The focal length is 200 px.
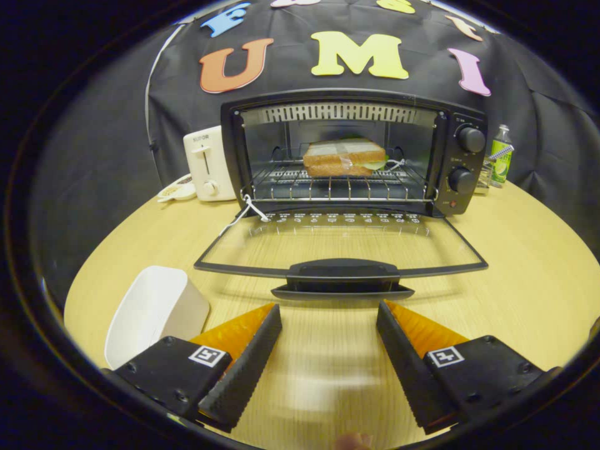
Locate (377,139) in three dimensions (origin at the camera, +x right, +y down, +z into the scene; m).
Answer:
(0.150, -0.203, 0.361)

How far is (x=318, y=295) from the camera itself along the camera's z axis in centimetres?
14.5

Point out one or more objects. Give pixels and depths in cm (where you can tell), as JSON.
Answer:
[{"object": "table", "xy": [521, 275]}, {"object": "wire rack", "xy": [334, 186]}, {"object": "white bowl", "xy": [149, 309]}, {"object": "door handle", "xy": [342, 275], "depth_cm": 13.7}, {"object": "white toaster", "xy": [209, 164], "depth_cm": 33.4}, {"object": "toaster oven", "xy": [352, 153], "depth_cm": 23.8}]

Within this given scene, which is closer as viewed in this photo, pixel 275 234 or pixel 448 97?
pixel 275 234

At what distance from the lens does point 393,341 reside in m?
0.092

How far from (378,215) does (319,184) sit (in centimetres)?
10.0

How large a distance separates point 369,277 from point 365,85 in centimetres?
75.1

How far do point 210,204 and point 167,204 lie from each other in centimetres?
15.9

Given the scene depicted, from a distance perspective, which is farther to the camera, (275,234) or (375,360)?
(275,234)

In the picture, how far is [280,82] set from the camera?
0.572 meters

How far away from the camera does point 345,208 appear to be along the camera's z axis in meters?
0.273

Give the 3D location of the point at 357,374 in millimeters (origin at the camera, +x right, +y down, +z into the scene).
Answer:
(34, 118, 100)

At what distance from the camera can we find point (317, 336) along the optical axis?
135 mm

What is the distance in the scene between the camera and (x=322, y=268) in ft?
0.479

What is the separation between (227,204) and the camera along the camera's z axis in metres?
0.394

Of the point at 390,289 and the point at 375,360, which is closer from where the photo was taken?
the point at 375,360

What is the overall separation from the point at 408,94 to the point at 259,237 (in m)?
0.273

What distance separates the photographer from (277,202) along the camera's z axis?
294 mm
